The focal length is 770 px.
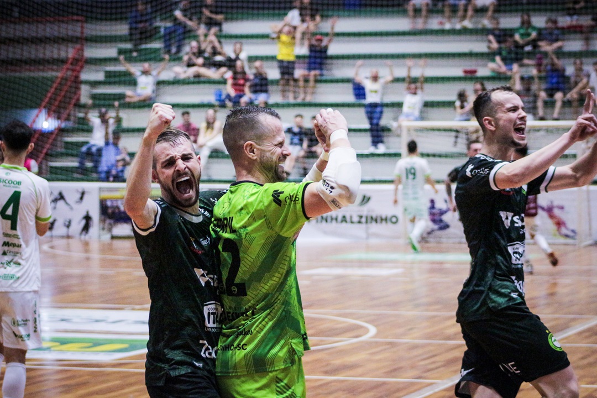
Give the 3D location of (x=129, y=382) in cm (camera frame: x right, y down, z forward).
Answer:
(-133, 144, 605)

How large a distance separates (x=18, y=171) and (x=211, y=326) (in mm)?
2915

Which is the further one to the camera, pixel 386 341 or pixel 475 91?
pixel 475 91

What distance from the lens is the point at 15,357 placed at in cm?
515

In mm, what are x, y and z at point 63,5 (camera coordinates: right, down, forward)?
(-7515, -6173, 24609)

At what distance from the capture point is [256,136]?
10.0 feet

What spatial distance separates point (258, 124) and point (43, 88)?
22.3 m

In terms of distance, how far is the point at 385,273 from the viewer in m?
12.6

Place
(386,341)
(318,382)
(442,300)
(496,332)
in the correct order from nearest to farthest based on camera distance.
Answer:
(496,332), (318,382), (386,341), (442,300)

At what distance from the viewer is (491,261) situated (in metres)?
3.92

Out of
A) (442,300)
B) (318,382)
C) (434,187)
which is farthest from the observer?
(434,187)

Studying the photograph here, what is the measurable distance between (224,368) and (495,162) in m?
1.78

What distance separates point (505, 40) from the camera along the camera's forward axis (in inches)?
825

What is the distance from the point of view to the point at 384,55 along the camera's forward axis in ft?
71.5

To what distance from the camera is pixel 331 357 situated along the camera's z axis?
691 cm

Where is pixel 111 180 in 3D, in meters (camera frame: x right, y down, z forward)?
(-4.68, -0.46, 19.27)

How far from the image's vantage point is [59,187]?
18.9m

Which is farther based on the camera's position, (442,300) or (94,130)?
(94,130)

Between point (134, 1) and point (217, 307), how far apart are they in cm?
2265

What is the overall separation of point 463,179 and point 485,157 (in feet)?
0.54

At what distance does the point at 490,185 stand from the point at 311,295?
22.2 feet

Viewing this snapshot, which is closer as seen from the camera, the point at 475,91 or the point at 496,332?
the point at 496,332

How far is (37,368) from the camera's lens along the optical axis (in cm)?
661
